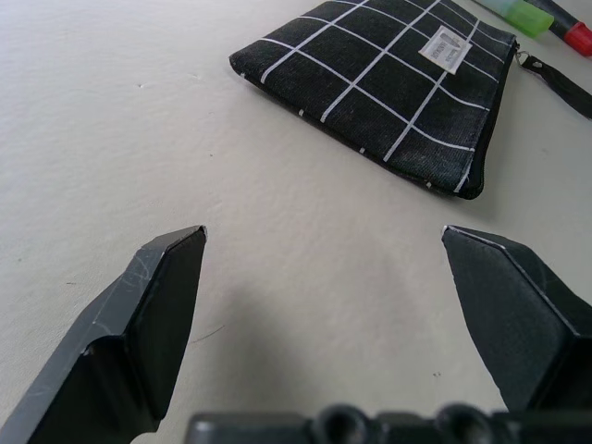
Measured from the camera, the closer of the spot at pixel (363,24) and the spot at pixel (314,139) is the spot at pixel (314,139).
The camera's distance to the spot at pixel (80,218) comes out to 123 mm.
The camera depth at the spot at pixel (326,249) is 144 mm.
